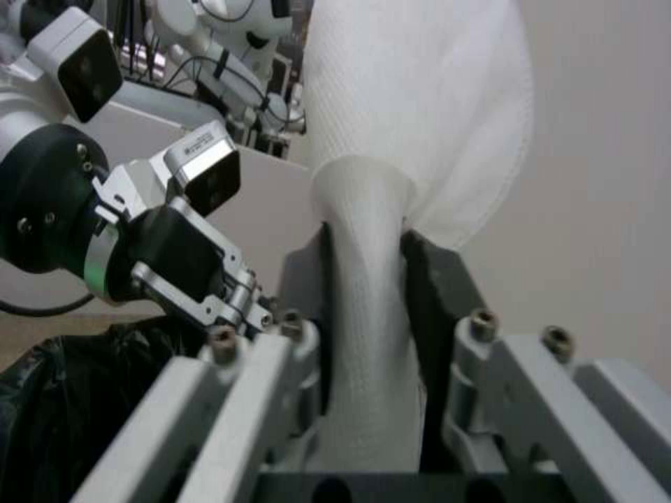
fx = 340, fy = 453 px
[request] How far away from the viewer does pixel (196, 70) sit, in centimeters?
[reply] 110.5
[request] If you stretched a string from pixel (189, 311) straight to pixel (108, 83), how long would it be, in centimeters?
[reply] 15.9
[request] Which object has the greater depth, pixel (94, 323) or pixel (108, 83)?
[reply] pixel (94, 323)
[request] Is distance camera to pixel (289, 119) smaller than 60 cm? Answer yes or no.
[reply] No.
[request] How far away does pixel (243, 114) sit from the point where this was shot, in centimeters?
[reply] 117.5
